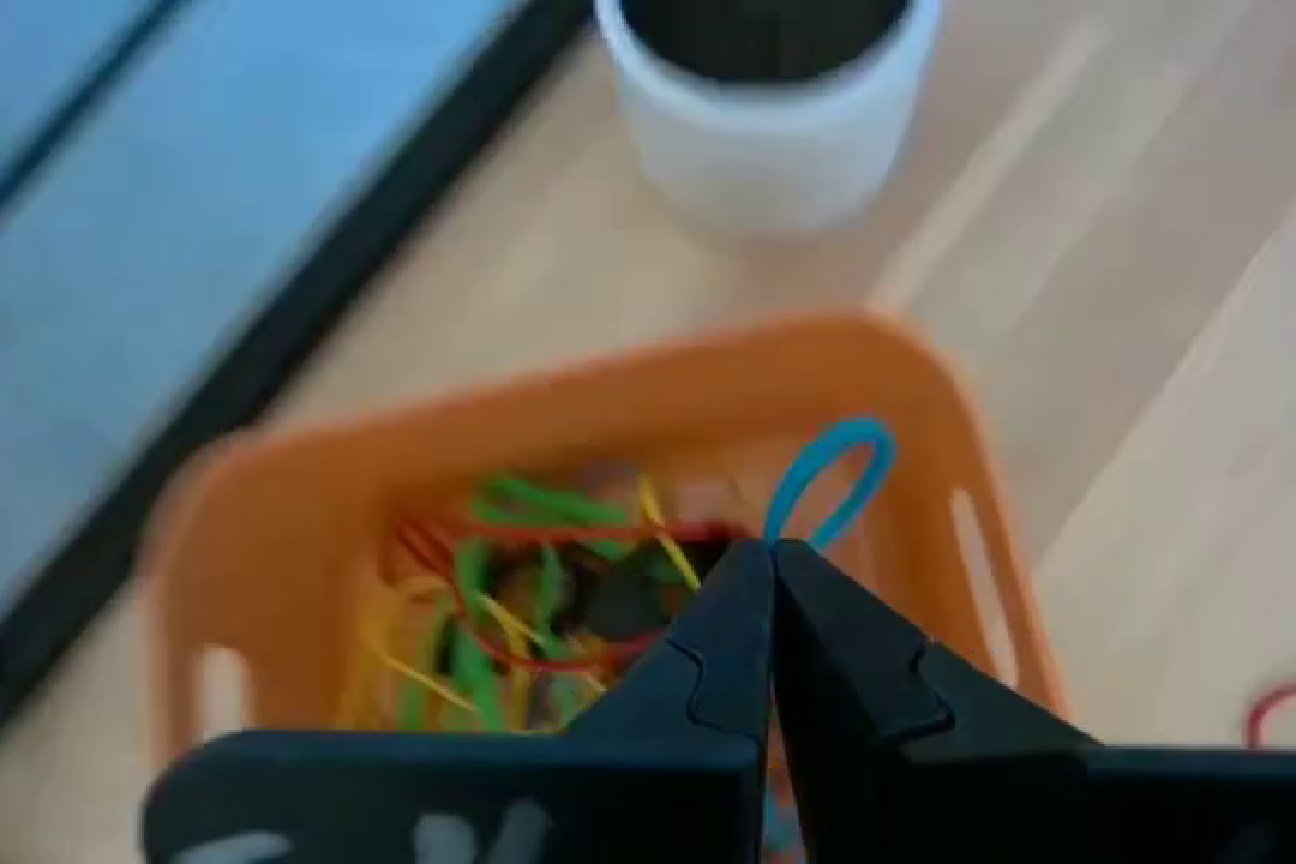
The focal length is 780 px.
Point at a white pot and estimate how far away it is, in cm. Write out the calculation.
Position in the image: (769, 157)
Edges: (625, 116), (913, 116)
Size in pixels = 913 - 625 = 288 px
True size ≈ 9.0 cm
Depth = focal length · true size / size in pixels = 780 · 9.0 / 288 = 24.4 cm
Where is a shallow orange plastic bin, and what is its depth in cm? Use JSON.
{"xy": [277, 507], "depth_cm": 21.2}
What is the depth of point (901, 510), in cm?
23.5
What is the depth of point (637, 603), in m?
0.214
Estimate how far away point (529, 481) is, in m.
0.247
